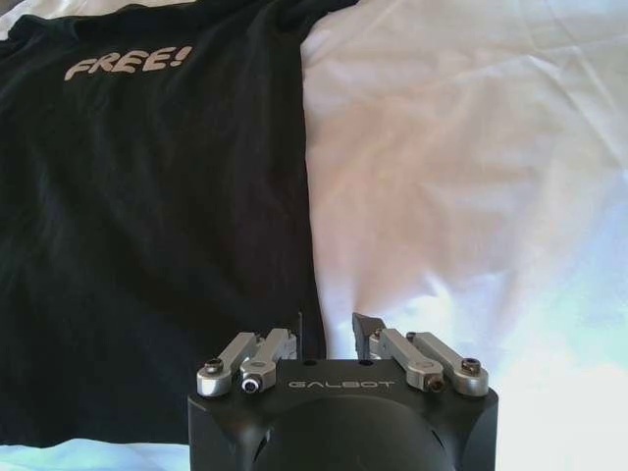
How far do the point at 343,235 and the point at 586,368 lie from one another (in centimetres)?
15.3

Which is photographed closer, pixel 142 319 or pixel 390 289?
pixel 390 289

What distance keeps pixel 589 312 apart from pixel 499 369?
0.058 m

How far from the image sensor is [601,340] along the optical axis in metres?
0.204

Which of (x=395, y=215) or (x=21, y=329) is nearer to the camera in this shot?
(x=395, y=215)

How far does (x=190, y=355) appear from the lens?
0.821 feet

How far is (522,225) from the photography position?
0.235 meters

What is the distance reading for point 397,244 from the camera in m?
0.243

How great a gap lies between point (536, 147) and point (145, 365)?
0.303 metres

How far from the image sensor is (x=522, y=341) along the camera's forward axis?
0.691ft

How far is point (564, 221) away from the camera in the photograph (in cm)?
23.0

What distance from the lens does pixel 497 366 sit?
0.211 meters

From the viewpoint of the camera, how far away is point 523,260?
0.740 feet

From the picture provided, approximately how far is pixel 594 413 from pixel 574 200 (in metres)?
0.121

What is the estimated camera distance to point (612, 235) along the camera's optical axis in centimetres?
22.1

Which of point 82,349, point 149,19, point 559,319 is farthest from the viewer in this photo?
point 149,19

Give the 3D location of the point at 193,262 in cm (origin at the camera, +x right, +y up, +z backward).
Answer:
(-8.6, -1.8, -28.6)

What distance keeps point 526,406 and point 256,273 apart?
7.04 inches

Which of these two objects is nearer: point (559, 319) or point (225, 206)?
point (559, 319)

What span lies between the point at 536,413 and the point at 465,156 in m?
0.164

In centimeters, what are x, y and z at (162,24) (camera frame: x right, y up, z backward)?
(-17.4, 25.7, -45.4)

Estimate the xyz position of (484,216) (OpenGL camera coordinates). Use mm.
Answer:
(111, 14, -242)

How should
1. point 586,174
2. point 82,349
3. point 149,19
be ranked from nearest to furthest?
point 586,174 → point 82,349 → point 149,19
